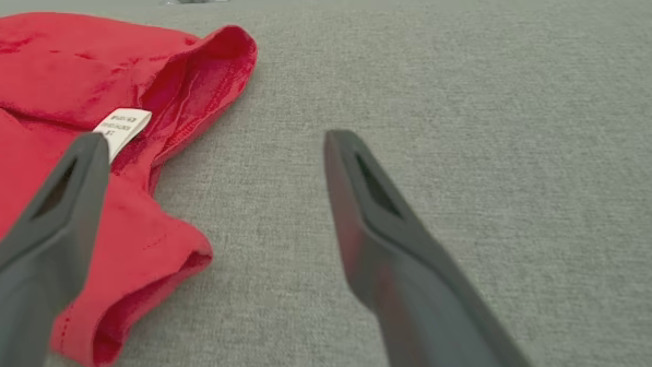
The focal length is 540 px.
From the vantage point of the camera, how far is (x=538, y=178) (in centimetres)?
24.5

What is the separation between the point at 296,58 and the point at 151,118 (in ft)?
0.373

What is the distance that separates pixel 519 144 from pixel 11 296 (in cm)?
23.2

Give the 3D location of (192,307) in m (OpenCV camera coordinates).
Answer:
(-0.046, 0.044, 0.190)

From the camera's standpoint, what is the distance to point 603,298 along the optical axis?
0.674 ft

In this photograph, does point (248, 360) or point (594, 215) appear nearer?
point (248, 360)

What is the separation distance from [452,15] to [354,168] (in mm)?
298

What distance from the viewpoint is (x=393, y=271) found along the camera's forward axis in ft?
0.272

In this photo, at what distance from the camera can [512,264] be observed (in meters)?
0.213

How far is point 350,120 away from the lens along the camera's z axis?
10.57 inches

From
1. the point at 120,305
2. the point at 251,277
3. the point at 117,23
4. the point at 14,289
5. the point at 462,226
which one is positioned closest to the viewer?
the point at 14,289

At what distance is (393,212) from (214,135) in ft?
0.577

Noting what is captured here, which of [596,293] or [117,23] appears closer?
[596,293]

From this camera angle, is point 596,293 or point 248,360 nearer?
point 248,360

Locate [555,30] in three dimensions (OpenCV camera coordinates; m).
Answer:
(0.134, -0.092, 0.348)

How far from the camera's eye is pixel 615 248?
0.726 feet

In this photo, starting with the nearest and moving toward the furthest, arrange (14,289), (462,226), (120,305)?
(14,289), (120,305), (462,226)

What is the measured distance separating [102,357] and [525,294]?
0.457 ft

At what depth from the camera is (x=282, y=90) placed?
0.940 ft

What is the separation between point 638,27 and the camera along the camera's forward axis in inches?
13.84

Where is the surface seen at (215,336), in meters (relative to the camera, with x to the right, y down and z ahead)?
(-0.037, 0.051, 0.183)

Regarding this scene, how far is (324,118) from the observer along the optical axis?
0.882 ft

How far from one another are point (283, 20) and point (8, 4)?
560mm
